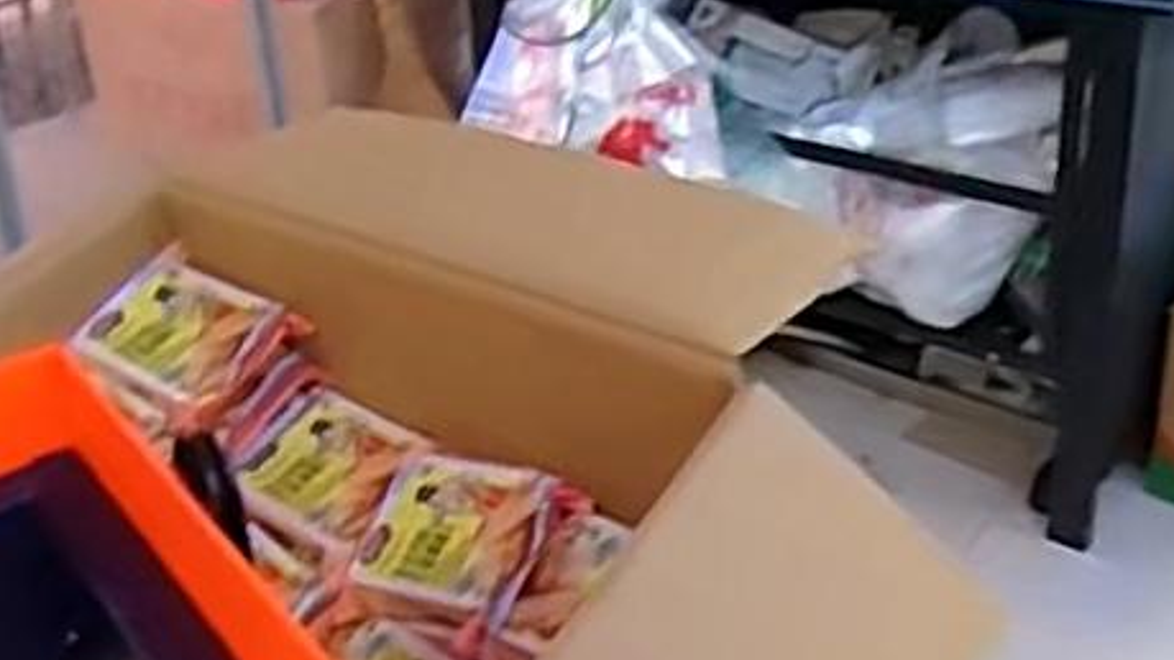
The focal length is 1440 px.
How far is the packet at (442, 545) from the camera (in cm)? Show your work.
Opposite edges: (380, 503), (537, 547)
Physical size ≈ 8.1 cm
Apparent size = √((537 - 380)² + (547 - 503)²) = 163 px
Depth = focal length × physical size / apparent size = 1440 × 8.1 / 163 = 71.6 cm
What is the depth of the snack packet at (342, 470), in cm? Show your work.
Opposite edges: (365, 407), (275, 530)
Physical size ≈ 8.3 cm
Apparent size = √((365 - 275)² + (530 - 407)²) = 152 px
Depth = focal length × physical size / apparent size = 1440 × 8.3 / 152 = 78.6 cm
